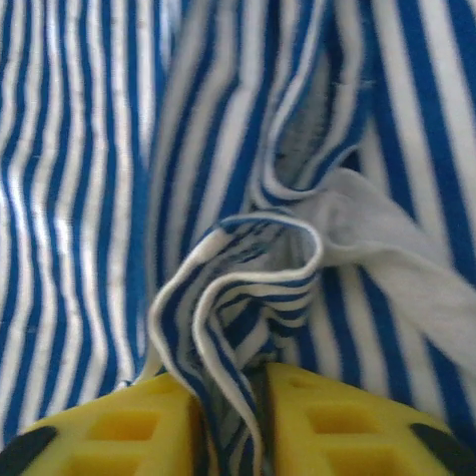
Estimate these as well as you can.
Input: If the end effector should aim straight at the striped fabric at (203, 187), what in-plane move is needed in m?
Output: left by 0.007 m, then up by 0.042 m
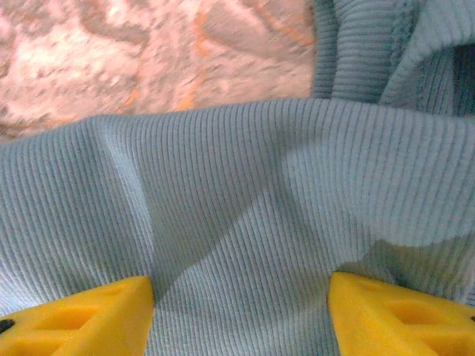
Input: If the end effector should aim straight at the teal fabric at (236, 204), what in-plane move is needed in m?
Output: left by 0.002 m, then up by 0.030 m
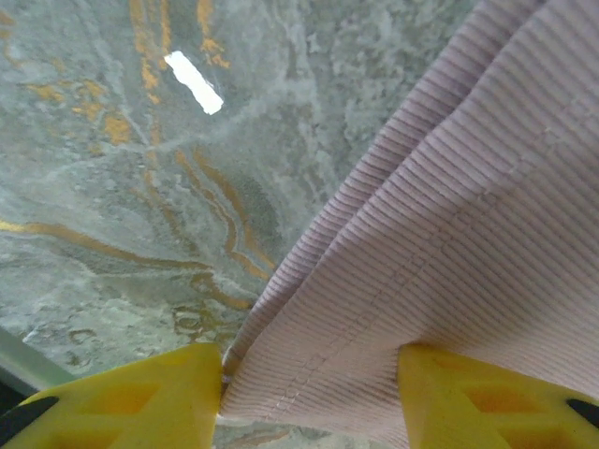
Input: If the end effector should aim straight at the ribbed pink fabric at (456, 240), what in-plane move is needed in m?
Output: right by 0.028 m, then up by 0.039 m
